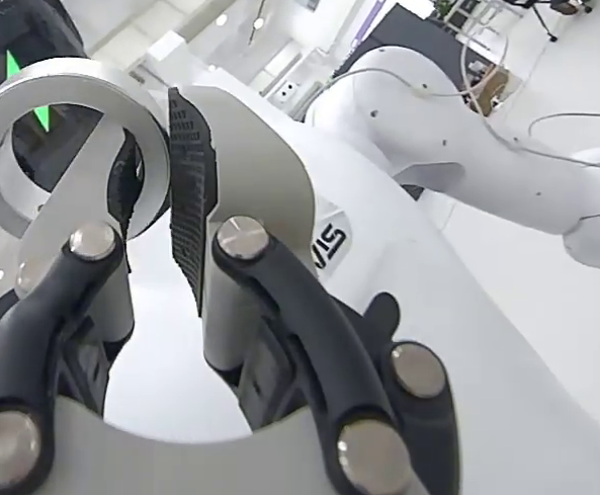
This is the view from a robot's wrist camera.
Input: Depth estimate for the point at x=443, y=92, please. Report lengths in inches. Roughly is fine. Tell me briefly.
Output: The camera depth at the point at x=443, y=92 is 17 inches.
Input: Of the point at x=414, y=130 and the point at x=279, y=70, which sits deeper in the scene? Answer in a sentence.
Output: When the point at x=414, y=130 and the point at x=279, y=70 are compared by camera distance, the farther is the point at x=279, y=70.
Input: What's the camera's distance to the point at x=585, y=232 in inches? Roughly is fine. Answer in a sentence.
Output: The distance between the lens and the point at x=585, y=232 is 21 inches.
